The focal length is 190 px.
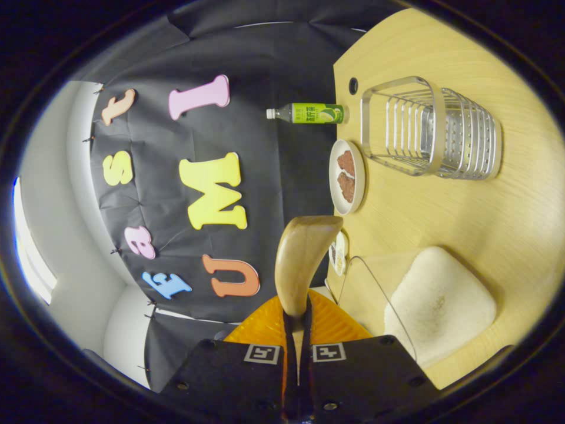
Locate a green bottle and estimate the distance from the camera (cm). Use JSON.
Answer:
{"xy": [308, 113], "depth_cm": 39.6}

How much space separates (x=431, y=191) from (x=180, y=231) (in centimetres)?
94.9

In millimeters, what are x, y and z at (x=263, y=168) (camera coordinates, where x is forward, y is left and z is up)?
(689, 72, 184)

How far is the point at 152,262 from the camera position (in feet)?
2.88

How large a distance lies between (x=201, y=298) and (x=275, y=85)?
1269 mm

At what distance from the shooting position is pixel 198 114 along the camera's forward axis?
0.59 metres

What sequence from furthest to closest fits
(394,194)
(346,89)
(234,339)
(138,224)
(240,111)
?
(138,224) → (240,111) → (346,89) → (394,194) → (234,339)

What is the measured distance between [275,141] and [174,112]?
1.521 ft

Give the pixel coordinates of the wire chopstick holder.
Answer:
(432, 132)

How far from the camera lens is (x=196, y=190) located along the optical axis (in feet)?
2.47

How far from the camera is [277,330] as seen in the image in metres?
0.07

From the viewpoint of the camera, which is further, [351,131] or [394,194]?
[351,131]

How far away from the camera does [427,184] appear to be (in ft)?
0.70

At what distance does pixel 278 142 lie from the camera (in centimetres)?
64.0

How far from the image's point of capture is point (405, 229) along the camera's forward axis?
11.16 inches

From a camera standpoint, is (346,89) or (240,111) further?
(240,111)

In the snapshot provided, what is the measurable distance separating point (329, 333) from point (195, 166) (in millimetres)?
795

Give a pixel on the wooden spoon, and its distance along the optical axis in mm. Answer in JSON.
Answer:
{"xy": [303, 259], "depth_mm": 84}

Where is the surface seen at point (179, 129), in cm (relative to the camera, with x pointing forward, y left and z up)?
(62.4, 43.2, 38.8)

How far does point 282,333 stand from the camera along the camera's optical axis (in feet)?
0.23

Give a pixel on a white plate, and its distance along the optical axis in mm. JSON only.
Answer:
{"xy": [347, 176], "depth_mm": 509}
